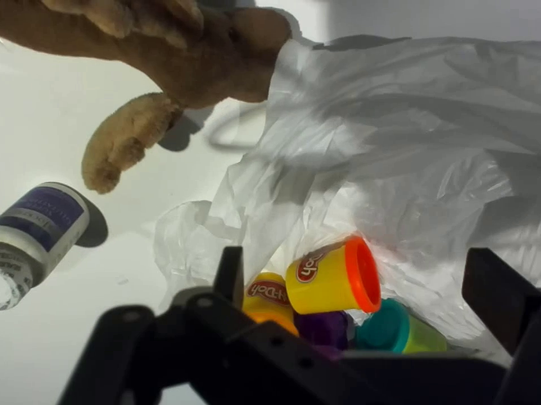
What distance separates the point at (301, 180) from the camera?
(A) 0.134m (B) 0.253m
B
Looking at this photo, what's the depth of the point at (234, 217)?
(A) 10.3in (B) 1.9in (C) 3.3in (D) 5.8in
A
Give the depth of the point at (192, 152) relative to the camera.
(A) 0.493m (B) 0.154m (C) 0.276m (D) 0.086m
C
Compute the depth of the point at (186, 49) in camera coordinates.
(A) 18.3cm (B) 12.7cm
A
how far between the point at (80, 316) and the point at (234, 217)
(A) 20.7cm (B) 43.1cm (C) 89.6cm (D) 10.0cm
A
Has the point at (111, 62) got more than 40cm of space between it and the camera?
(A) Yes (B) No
B
